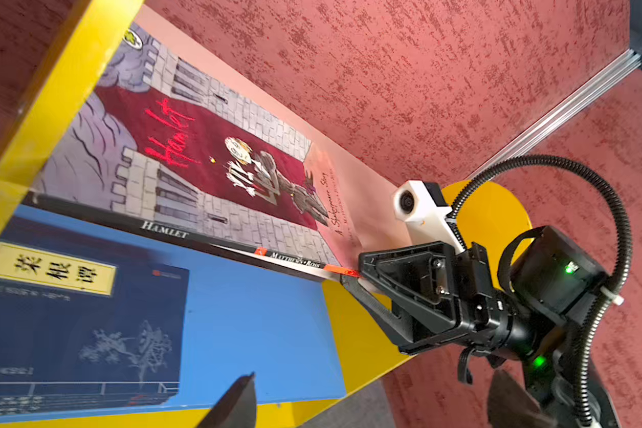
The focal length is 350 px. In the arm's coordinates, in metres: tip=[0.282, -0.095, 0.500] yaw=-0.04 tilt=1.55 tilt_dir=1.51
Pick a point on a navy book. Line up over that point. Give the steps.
Navy book: at (44, 314)
Going straight down, the gripper lands: below the image
Error right in the image ≈ -0.093 m
Error up in the image ≈ 0.165 m
Image right, in the arm's axes = (cos(yaw), sin(yaw)) = (cos(-0.04), sin(-0.04)) = (0.999, -0.040)
Image up, in the arm's axes = (-sin(yaw), cos(yaw)) = (0.040, 0.999)
Move = error right × image right + error up × image up = -0.093 × (0.999, -0.040) + 0.165 × (0.040, 0.999) = (-0.086, 0.169) m
Target = tip + move = (0.282, -0.095) + (-0.086, 0.169) = (0.196, 0.074) m
Distance to move = √((-0.086)² + 0.169²) = 0.190 m
Lined up before the move (within 0.02 m)? 0.190 ≥ 0.02, so no
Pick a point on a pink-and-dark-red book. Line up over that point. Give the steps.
Pink-and-dark-red book: at (204, 155)
Going straight down, the gripper lands: below the image
Error right in the image ≈ -0.075 m
Error up in the image ≈ 0.145 m
Image right, in the arm's axes = (cos(yaw), sin(yaw)) = (cos(-0.04), sin(-0.04)) = (0.999, -0.040)
Image up, in the arm's axes = (-sin(yaw), cos(yaw)) = (0.040, 0.999)
Move = error right × image right + error up × image up = -0.075 × (0.999, -0.040) + 0.145 × (0.040, 0.999) = (-0.069, 0.148) m
Target = tip + move = (0.282, -0.095) + (-0.069, 0.148) = (0.213, 0.053) m
Distance to move = √((-0.069)² + 0.148²) = 0.163 m
Lined up before the move (within 0.02 m)? 0.163 ≥ 0.02, so no
